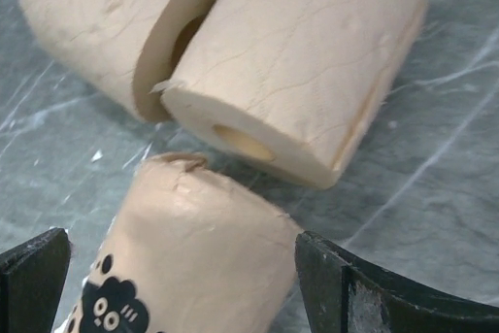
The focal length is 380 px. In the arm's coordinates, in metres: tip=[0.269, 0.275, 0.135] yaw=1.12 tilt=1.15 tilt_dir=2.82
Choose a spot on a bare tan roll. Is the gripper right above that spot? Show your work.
Bare tan roll: at (115, 19)
Spot straight below the gripper: (203, 241)
Offset right in the picture ≈ -0.053 m
Offset up in the picture ≈ 0.128 m
Picture right, in the arm's axes = (cos(yaw), sin(yaw)) = (cos(1.12), sin(1.12)) = (0.436, 0.900)
Picture up, in the arm's axes = (-sin(yaw), cos(yaw)) = (-0.900, 0.436)
Move = offset right × picture right + offset up × picture up = -0.053 × (0.436, 0.900) + 0.128 × (-0.900, 0.436) = (-0.138, 0.008) m
Goal = tip + move = (0.269, 0.275) + (-0.138, 0.008) = (0.131, 0.283) m
Distance to move = √((-0.138)² + 0.008²) = 0.138 m
Lined up (within 0.02 m)? 0.138 ≥ 0.02, so no
